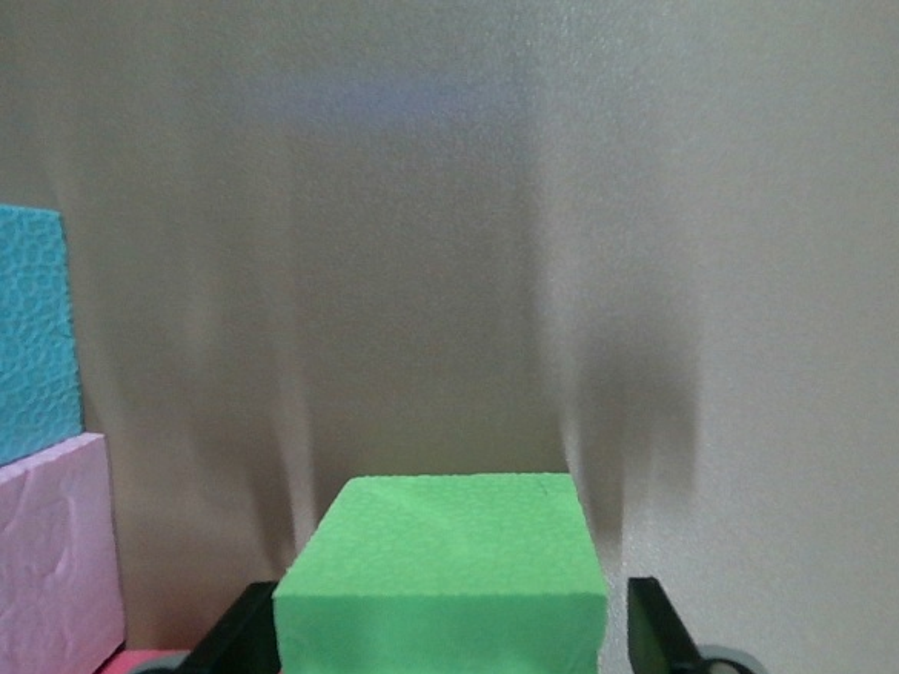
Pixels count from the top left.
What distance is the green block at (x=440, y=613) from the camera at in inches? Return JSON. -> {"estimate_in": 4.2}
